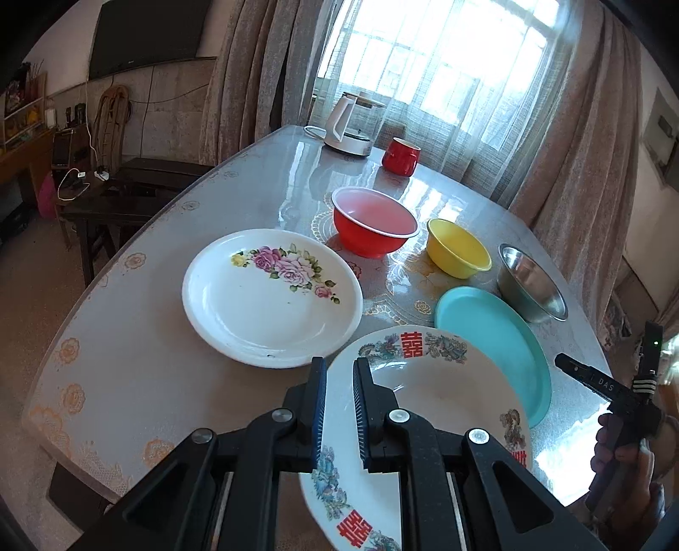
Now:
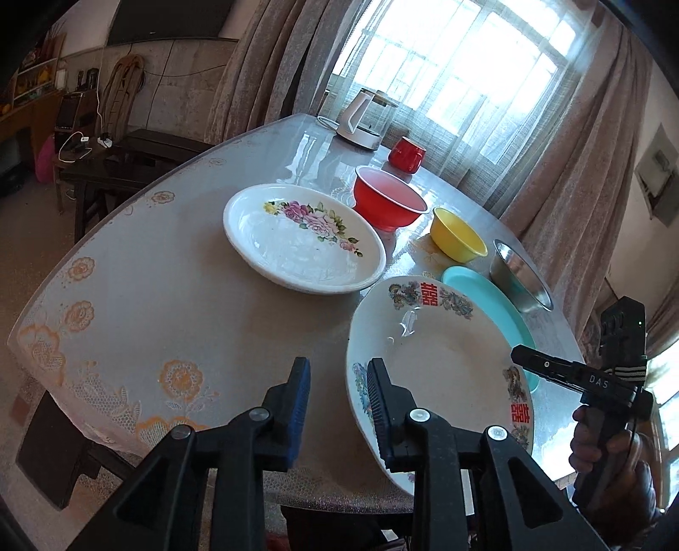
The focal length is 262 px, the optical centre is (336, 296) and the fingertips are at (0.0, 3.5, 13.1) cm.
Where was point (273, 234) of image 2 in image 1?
[241, 293]
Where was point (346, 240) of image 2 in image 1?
[322, 285]
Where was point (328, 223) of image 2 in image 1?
[302, 266]
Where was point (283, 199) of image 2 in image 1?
[252, 247]
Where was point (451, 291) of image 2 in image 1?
[439, 335]
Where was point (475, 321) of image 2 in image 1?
[469, 364]
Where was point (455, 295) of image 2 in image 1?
[444, 338]
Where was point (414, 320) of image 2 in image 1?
[394, 377]
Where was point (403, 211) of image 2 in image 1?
[387, 238]
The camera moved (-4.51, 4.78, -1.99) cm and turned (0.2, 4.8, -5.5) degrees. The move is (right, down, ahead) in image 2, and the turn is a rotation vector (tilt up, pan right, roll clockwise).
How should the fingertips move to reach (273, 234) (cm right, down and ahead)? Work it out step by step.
In image 1: (241, 293)
Lens distortion: small
With the camera's turn undone = (241, 293) rotated by (-0.2, -4.8, 5.5) degrees = (216, 283)
Parallax in x = 216 - 273 = -57 px
Pixels from centre = 216 - 336 = -120 px
Depth = (focal length * move right - pixels from centre * move ahead) / parallax = (262 * (-4.51) - (-120) * (-1.99)) / (-57) = (-1181.62 - 238.8) / (-57) = -1420.42 / (-57) = 24.9 cm
Right of the camera ~ -6.3 cm
Down from the camera ~ -6.1 cm
Offset = (right, down, depth) - fingertips = (-6.3, -6.1, 24.9) - (0.0, 3.5, 13.1) = (-6.3, -9.6, 11.8) cm
Between the fingers? no
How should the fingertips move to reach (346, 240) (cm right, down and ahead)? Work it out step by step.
In image 1: (322, 285)
Lens distortion: small
With the camera's turn undone = (322, 285) rotated by (-0.2, -4.8, 5.5) degrees = (301, 283)
Parallax in x = 301 - 346 = -45 px
Pixels from centre = 301 - 336 = -35 px
Depth = (focal length * move right - pixels from centre * move ahead) / parallax = (262 * (-4.51) - (-35) * (-1.99)) / (-45) = (-1181.62 - 69.65) / (-45) = -1251.27 / (-45) = 27.8 cm
Right of the camera = (x - centre x) * depth / focal length = (346 - 336) * 27.8 / 262 = 1.1 cm
Down from the camera = (y - centre y) * depth / focal length = (240 - 296) * 27.8 / 262 = -5.9 cm
Offset = (right, down, depth) - fingertips = (1.1, -5.9, 27.8) - (0.0, 3.5, 13.1) = (1.1, -9.4, 14.7) cm
Between the fingers? no
